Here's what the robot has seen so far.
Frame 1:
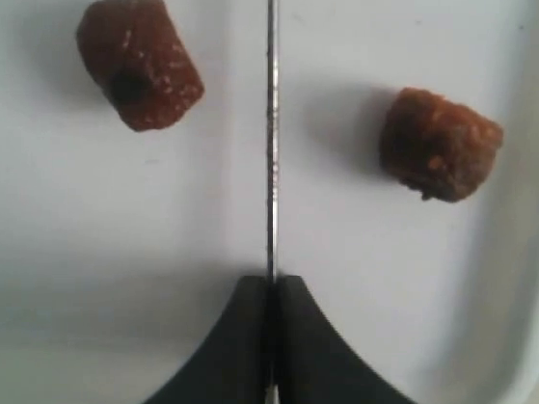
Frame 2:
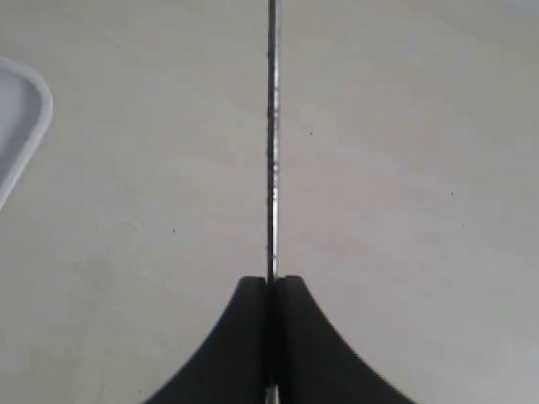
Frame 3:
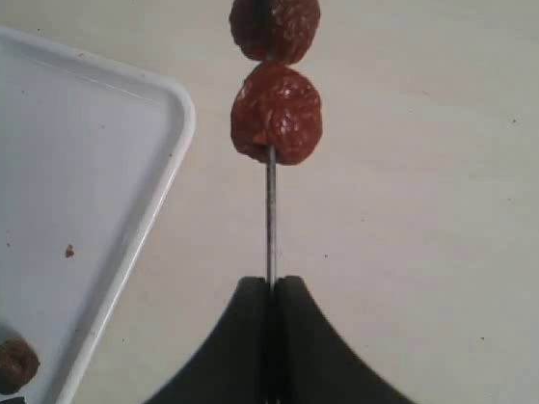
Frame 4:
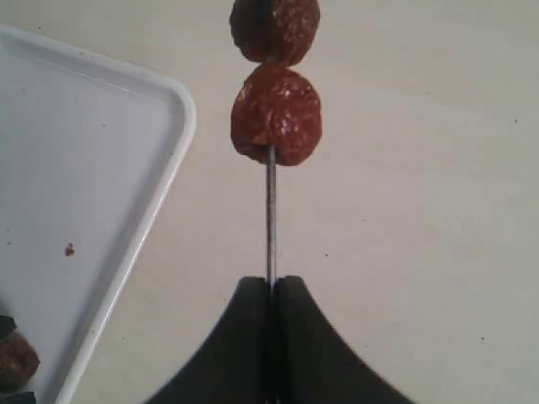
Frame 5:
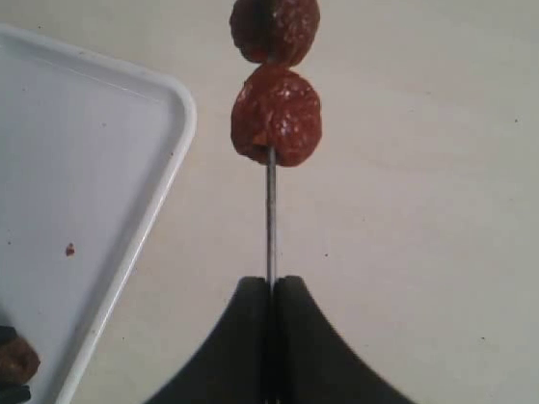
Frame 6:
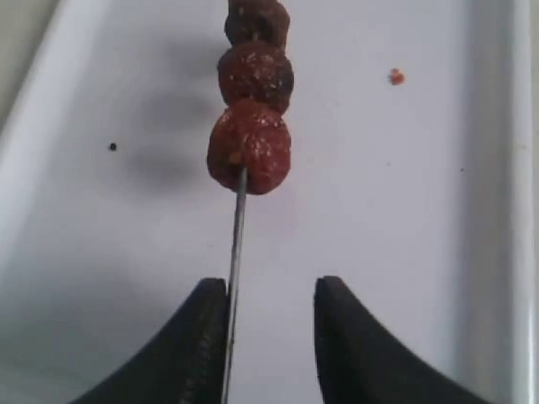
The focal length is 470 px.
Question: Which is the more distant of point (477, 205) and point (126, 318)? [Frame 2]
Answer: point (477, 205)

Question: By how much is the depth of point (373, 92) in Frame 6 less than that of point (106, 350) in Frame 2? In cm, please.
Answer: 8.8 centimetres

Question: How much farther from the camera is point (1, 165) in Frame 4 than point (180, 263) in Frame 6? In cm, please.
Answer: 13.0 centimetres

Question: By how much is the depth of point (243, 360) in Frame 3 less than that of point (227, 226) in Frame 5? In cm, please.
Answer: 17.4 centimetres

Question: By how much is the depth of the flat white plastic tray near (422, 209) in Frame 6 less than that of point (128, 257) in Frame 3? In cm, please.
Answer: 9.2 centimetres

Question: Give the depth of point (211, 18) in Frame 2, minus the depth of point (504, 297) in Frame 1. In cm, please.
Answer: 20.3 centimetres

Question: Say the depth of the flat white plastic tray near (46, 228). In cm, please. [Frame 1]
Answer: 11.8 centimetres

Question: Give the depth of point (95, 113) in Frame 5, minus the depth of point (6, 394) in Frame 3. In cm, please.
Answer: 4.0 centimetres

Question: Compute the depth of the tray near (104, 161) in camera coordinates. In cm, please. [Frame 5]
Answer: 28.1 centimetres

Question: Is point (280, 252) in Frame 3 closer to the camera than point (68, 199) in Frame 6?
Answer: no

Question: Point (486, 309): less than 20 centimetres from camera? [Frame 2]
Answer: no

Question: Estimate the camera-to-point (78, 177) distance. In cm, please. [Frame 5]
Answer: 28.3 centimetres

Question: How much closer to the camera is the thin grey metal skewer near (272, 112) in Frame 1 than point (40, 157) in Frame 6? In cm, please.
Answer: 7.8 centimetres

